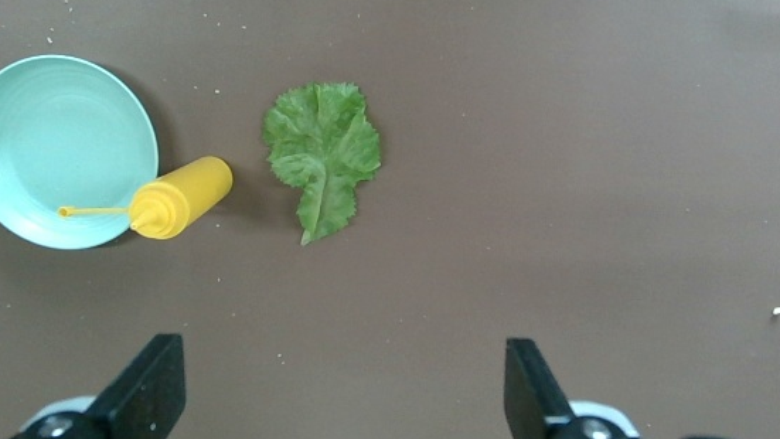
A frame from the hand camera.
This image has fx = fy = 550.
Looking through the camera, the green lettuce leaf is about 0.56 m away.
To grasp the green lettuce leaf, the gripper must open about 0.11 m.
The camera is separated from the mint-green plate located at [60, 135] by 0.57 m.
The yellow squeeze bottle sits 0.43 m from the camera.
